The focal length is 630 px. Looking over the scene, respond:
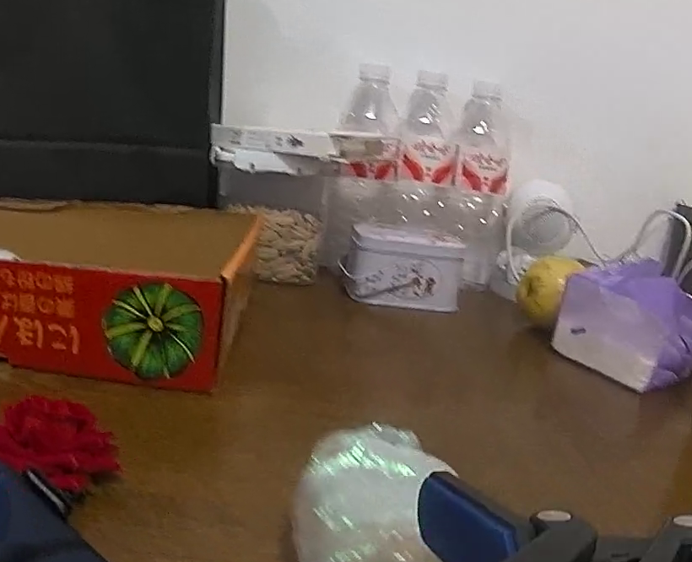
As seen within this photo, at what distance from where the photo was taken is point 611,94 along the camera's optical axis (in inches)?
26.62

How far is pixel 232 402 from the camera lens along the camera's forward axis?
0.348m

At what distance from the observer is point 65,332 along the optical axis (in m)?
0.337

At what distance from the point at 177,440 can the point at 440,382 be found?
193 millimetres

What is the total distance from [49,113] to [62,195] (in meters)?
0.082

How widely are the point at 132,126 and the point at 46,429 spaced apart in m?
0.378

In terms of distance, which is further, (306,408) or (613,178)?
(613,178)

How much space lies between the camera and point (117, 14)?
51.6cm

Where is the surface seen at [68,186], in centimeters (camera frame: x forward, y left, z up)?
(54.9, 25.9, 9.4)

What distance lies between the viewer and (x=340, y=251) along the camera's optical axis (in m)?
0.648

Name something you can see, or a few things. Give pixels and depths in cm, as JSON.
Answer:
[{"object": "iridescent wad", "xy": [364, 521], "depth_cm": 18.7}]

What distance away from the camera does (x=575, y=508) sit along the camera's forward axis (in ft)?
0.944

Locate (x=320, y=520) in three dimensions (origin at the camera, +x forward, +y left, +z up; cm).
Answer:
(19.1, 0.6, -7.6)

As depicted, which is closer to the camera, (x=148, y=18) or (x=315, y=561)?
(x=315, y=561)

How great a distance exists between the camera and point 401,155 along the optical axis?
63.1 centimetres

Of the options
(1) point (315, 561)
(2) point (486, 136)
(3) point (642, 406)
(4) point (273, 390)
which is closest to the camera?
(1) point (315, 561)

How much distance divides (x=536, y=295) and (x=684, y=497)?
0.262m

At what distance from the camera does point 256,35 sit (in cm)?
63.8
